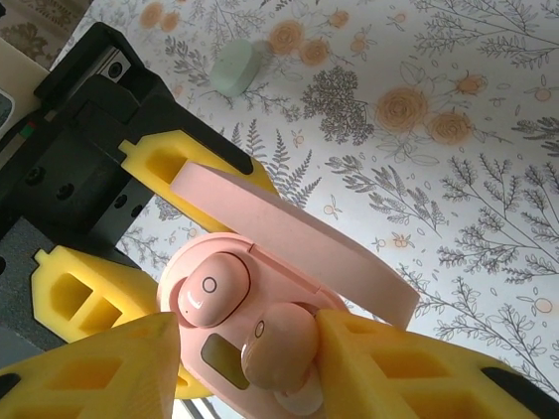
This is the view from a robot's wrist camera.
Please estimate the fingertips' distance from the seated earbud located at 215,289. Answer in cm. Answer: It's 1.3 cm.
